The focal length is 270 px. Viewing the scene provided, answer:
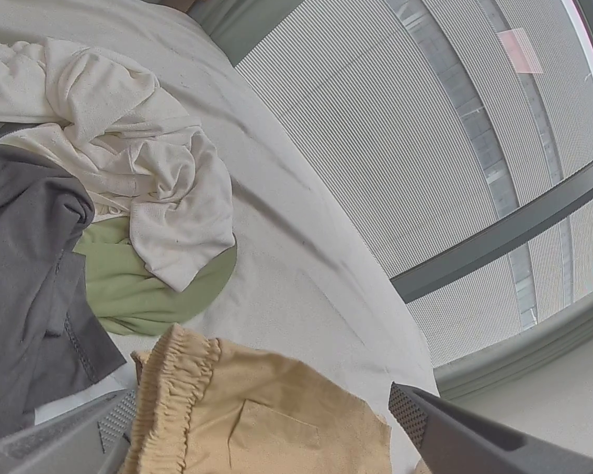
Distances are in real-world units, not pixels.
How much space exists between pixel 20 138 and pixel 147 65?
338 millimetres

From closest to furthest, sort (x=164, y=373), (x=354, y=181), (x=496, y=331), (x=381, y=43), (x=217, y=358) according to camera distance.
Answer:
(x=164, y=373), (x=217, y=358), (x=381, y=43), (x=354, y=181), (x=496, y=331)

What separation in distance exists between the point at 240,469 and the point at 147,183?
0.23 meters

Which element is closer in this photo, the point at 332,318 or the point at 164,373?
the point at 164,373

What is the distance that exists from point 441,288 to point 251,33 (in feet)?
4.73

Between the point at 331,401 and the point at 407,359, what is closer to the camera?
the point at 331,401

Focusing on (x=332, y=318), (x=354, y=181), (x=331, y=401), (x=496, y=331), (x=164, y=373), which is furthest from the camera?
(x=496, y=331)

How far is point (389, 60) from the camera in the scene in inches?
38.03

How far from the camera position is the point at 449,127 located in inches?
42.52

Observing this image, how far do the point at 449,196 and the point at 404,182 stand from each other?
9.83 inches

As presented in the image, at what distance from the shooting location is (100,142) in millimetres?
170

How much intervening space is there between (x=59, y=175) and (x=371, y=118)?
115.0 cm

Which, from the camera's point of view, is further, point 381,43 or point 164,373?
point 381,43

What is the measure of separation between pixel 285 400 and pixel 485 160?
138.9 cm

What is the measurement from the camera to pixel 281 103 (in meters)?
1.06

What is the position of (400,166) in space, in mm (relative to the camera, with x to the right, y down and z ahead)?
(469, -314, 1178)

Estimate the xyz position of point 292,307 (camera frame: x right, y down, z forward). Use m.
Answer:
(-0.005, 0.099, 0.373)

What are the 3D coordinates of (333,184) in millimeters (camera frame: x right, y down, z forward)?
(168, -238, 1223)

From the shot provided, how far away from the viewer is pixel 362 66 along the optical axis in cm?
98.3

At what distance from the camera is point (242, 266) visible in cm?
32.5

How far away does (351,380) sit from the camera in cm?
41.0

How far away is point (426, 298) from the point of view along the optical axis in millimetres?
1381

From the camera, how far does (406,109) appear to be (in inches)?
41.67
